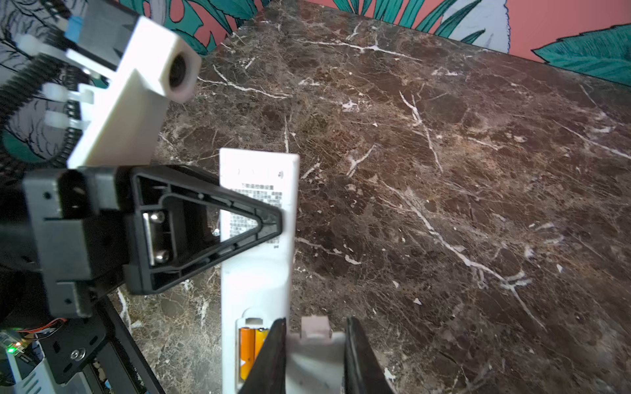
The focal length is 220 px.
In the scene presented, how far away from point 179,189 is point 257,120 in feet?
1.103

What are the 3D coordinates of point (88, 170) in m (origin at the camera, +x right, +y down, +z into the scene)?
(-0.105, -0.015, 0.103)

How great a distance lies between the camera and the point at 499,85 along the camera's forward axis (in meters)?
0.375

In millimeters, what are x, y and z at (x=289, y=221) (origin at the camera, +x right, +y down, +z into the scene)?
(-15, 11, 143)

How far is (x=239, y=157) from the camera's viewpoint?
5.23 inches

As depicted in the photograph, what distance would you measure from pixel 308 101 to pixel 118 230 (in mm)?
379

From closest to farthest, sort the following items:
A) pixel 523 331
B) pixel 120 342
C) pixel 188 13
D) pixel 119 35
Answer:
pixel 119 35
pixel 523 331
pixel 120 342
pixel 188 13

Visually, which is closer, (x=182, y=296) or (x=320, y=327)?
(x=320, y=327)

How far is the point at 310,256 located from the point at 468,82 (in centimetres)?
39.5

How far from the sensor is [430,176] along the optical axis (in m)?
0.322

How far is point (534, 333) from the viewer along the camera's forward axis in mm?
231

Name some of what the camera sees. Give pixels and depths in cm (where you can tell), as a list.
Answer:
- small white battery cover (316, 355): 8.4 cm
- batteries (250, 352)

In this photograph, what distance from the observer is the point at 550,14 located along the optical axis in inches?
14.53

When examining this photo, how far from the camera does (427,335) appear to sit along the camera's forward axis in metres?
0.243

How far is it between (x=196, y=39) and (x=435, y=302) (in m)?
0.741

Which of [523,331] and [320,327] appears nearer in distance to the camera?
[320,327]

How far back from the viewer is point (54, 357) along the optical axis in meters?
0.282

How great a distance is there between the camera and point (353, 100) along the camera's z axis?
0.409 meters
